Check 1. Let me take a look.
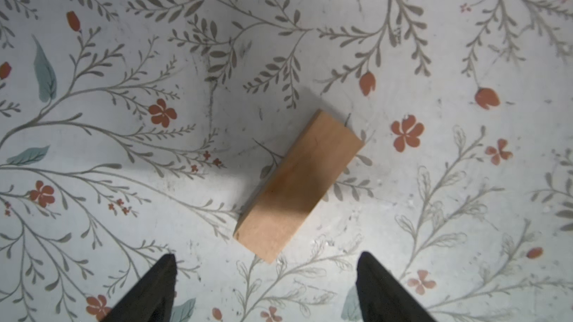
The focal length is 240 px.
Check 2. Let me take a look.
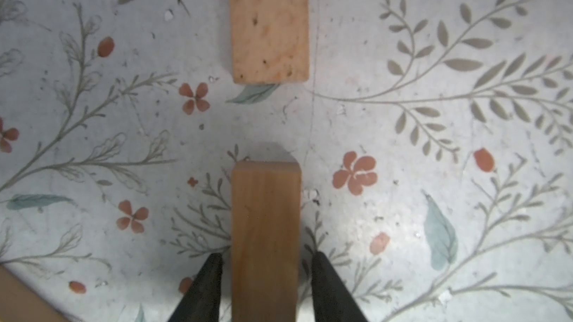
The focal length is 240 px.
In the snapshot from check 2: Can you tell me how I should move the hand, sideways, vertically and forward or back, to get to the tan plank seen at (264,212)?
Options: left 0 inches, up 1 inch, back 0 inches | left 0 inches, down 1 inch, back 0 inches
left 0 inches, up 1 inch, back 0 inches
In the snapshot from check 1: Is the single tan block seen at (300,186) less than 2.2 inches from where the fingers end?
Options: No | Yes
Yes
